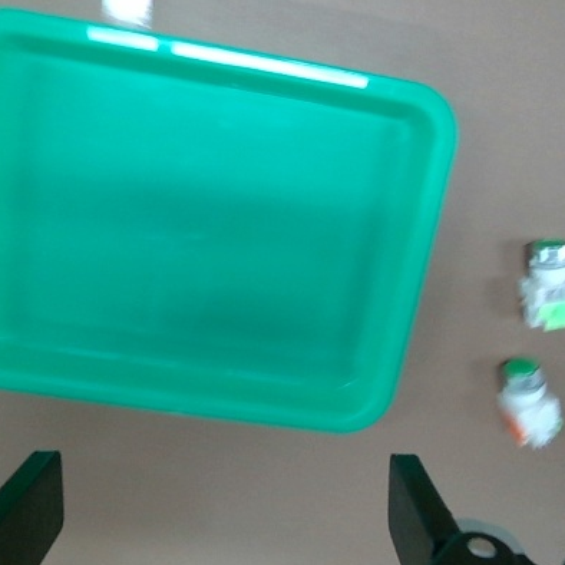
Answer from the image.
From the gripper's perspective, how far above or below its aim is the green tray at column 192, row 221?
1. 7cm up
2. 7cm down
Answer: 1
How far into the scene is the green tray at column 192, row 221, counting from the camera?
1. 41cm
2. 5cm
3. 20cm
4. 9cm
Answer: 1
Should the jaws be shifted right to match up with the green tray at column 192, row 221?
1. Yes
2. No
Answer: 2
